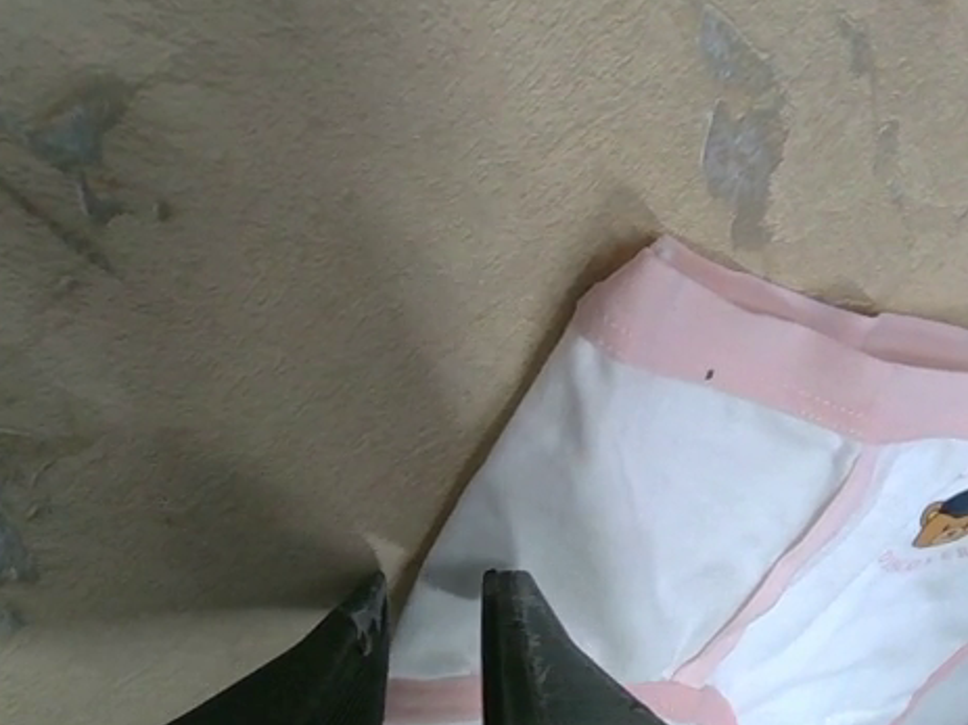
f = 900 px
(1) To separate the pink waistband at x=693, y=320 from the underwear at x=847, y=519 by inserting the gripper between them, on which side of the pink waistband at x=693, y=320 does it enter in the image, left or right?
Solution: right
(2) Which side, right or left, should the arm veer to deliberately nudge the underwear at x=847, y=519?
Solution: right
